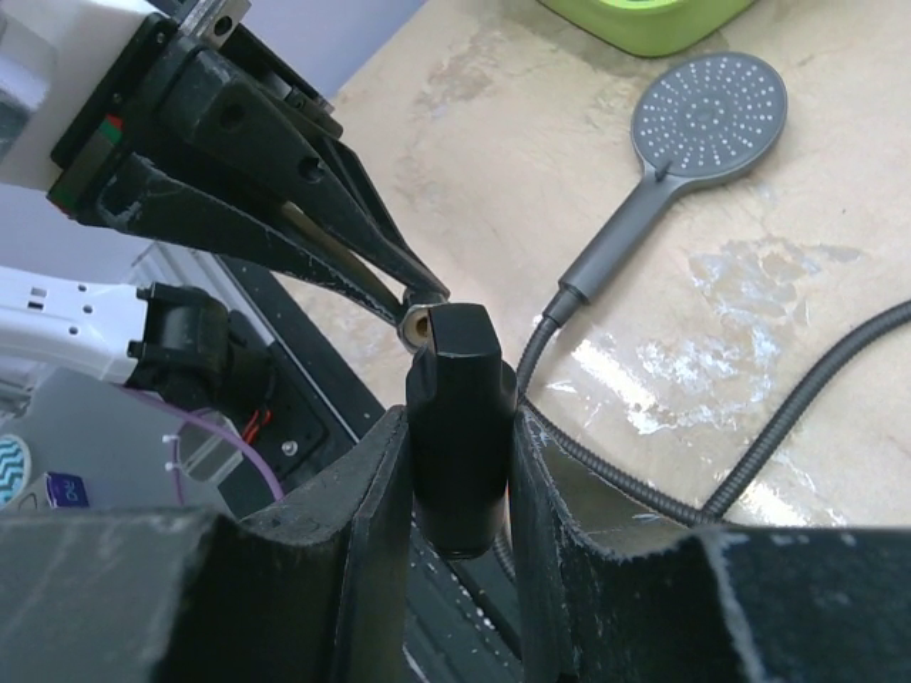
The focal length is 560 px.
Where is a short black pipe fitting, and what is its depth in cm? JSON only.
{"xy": [459, 443], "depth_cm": 12.2}
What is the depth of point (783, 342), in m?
0.397
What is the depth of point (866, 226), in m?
0.405
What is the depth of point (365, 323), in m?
0.539
